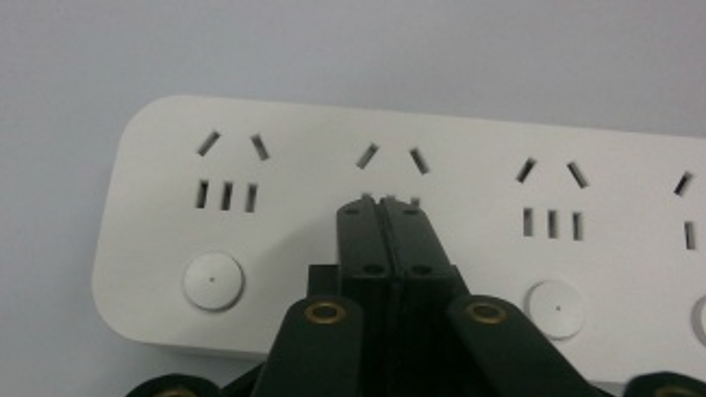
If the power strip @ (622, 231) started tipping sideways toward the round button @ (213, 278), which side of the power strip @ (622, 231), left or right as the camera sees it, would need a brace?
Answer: left
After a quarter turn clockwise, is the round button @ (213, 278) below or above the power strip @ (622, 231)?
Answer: above
